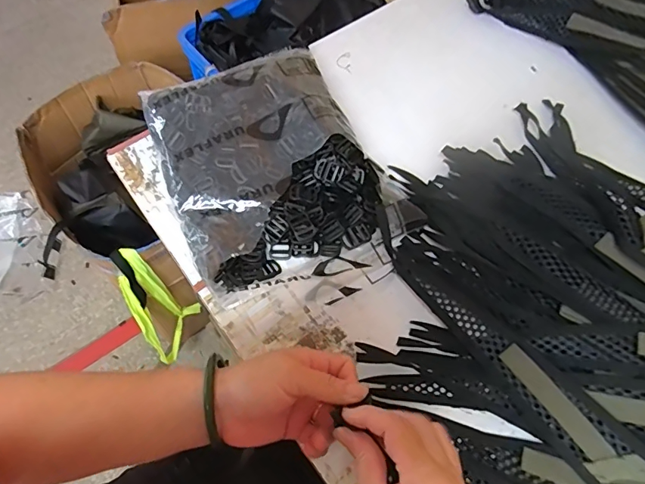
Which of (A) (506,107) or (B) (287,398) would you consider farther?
(A) (506,107)

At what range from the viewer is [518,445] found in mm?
447

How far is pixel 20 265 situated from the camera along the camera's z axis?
126.8cm

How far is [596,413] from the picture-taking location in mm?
441

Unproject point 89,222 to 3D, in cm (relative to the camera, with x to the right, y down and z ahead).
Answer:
(-52.7, -4.4, 95.8)

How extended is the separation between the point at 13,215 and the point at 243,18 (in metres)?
0.935

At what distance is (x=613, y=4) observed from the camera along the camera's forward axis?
0.686 meters

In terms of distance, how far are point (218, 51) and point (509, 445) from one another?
2.910 feet

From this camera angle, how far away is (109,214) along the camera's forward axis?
0.975m

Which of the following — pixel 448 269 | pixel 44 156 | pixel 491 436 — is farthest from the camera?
pixel 44 156

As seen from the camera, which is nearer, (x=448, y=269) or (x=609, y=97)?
(x=448, y=269)

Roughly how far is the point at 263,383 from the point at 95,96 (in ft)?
3.327

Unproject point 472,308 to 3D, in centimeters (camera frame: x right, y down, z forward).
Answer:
(16.0, 7.1, 49.3)

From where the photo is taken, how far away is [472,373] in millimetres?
477

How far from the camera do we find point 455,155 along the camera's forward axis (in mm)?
605

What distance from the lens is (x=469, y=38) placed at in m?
0.752

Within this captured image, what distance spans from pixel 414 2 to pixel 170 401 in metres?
0.753

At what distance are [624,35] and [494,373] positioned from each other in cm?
54.6

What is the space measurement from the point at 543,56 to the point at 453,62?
0.137 metres

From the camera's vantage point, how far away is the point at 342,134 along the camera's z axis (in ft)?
1.900

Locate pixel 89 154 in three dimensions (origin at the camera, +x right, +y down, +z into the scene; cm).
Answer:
(-59.3, -22.2, 107.7)

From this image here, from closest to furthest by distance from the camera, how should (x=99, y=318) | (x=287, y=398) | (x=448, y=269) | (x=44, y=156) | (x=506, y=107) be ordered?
(x=287, y=398), (x=448, y=269), (x=506, y=107), (x=44, y=156), (x=99, y=318)

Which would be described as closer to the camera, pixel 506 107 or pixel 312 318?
pixel 312 318
